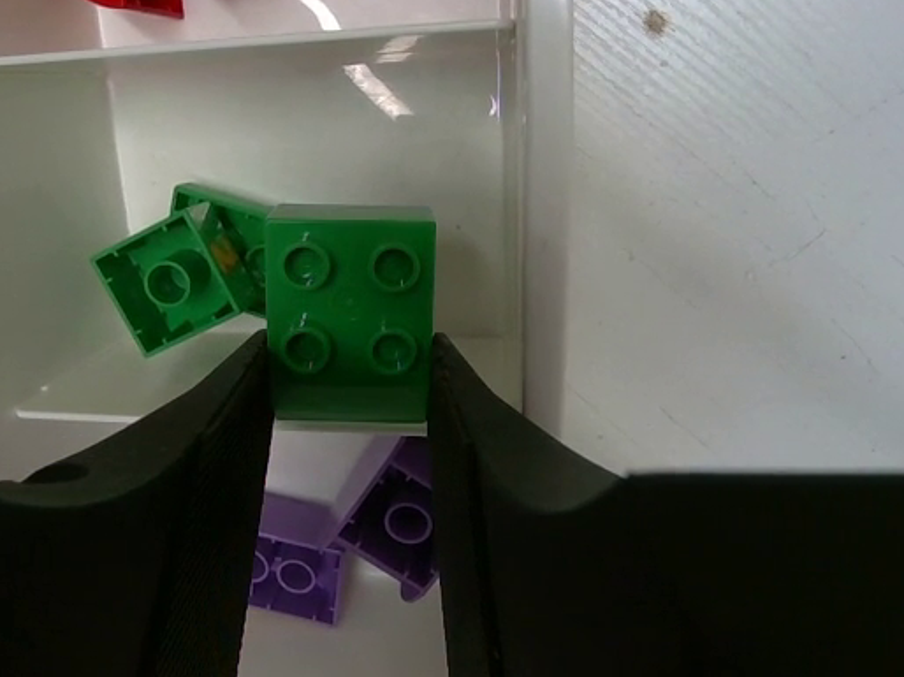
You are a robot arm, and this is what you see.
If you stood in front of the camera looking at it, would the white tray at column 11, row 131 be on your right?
yes

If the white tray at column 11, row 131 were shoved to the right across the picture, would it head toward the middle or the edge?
the middle

